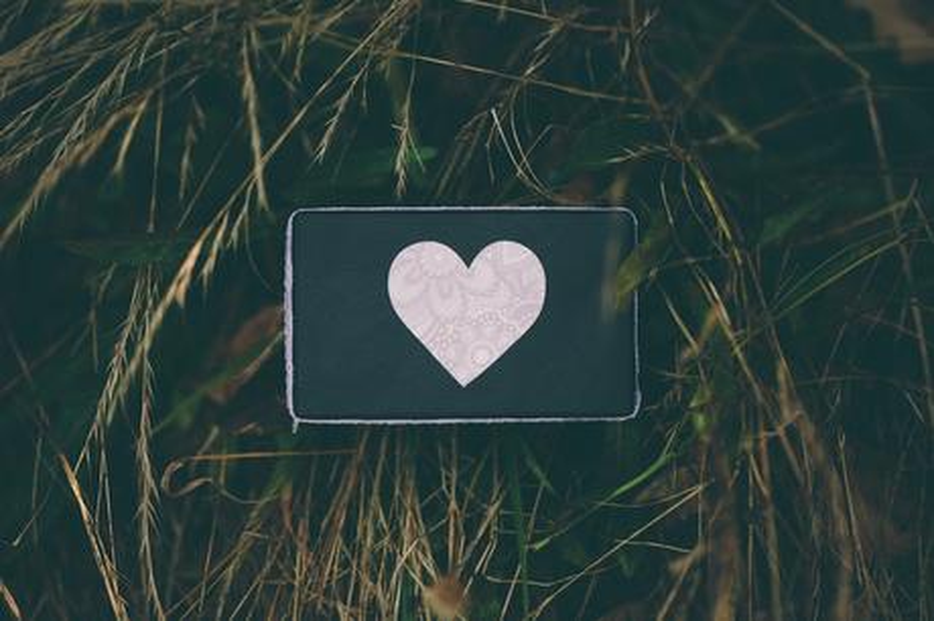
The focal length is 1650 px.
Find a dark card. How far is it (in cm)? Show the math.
Position in the image: (457, 313)
Opposite edges: (287, 313), (632, 317)
Apparent span = sqrt((632 - 287)^2 + (317 - 313)^2) = 345 px
True span: about 15.1 cm
Depth = focal length * true span / apparent span = 1650 * 15.1 / 345 = 72.2 cm
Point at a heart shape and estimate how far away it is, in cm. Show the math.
Position in the image: (468, 301)
Opposite edges: (390, 299), (543, 305)
Apparent span = sqrt((543 - 390)^2 + (305 - 299)^2) = 153 px
True span: about 6.6 cm
Depth = focal length * true span / apparent span = 1650 * 6.6 / 153 = 71.2 cm
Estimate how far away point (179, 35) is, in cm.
73.5
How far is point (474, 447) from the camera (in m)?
0.747
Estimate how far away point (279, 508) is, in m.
0.750
